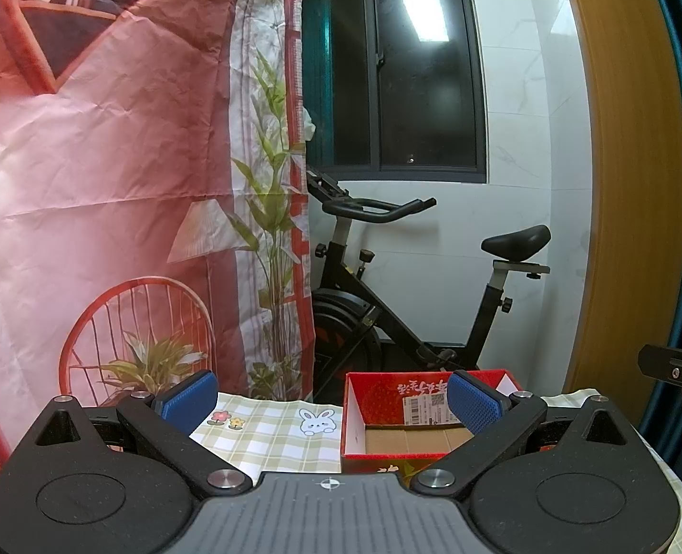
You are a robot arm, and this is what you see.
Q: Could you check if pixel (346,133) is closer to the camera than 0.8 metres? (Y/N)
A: N
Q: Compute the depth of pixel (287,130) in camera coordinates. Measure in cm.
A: ~101.8 centimetres
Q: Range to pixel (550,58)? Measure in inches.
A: ~39.3 inches
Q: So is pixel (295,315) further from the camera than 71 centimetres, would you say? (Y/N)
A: Y
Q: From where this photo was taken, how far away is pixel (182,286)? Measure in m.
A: ~0.685 metres
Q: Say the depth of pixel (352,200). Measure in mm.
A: ~1282 millimetres
